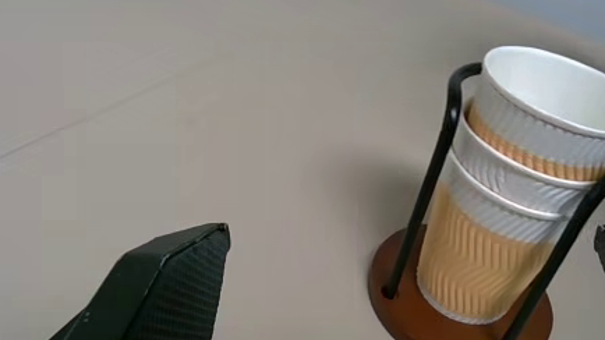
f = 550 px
Input: What would you say the width of the cup at (485, 245) is? Tell me briefly.
Output: Something like 5.7 centimeters.
Input: Let me know the depth of the cup at (485, 245). Tell me briefly.
Output: I'd say 25.1 centimeters.
